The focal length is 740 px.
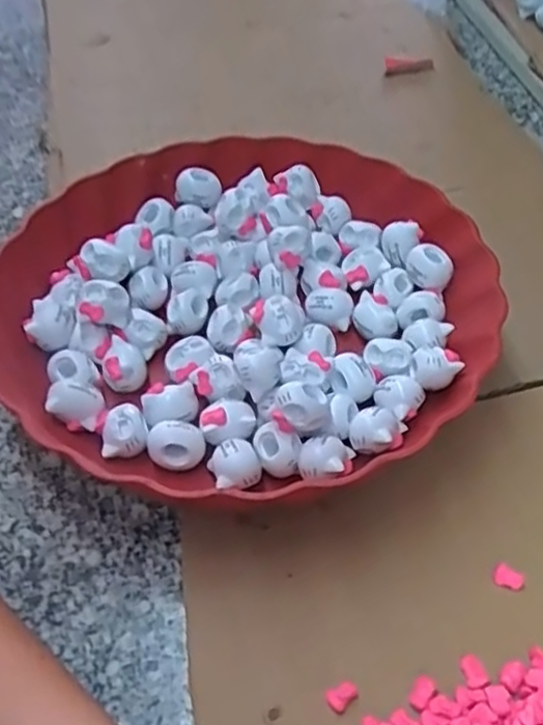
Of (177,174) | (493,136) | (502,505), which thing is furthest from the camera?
(493,136)

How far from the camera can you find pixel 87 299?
37.2 centimetres

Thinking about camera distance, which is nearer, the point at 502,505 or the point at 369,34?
the point at 502,505

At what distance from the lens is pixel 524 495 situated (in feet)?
1.078

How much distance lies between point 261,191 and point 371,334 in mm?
122

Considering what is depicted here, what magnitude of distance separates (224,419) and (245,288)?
0.300ft

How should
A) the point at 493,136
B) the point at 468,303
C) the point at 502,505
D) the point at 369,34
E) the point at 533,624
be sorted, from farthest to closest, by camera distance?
the point at 369,34 > the point at 493,136 > the point at 468,303 > the point at 502,505 > the point at 533,624

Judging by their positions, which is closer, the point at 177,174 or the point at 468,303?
the point at 468,303

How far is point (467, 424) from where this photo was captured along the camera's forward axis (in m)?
0.348

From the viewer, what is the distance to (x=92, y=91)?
632 mm

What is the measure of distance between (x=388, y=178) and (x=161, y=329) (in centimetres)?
15.7

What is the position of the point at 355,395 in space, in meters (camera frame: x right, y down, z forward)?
(0.041, 0.016, 0.355)

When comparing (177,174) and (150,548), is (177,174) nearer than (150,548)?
No

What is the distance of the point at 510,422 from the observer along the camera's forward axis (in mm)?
351

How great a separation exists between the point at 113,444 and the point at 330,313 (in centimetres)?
13.2

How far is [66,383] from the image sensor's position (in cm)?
34.9

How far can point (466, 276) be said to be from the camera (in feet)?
1.259

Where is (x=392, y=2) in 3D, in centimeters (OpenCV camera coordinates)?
(11.0, -32.7, 67.7)

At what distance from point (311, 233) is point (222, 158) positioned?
7.4cm

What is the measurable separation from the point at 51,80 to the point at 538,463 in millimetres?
516

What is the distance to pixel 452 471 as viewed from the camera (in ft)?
1.084

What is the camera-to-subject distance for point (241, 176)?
1.463 feet

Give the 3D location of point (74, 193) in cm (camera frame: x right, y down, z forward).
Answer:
(-10.9, -9.3, 41.7)
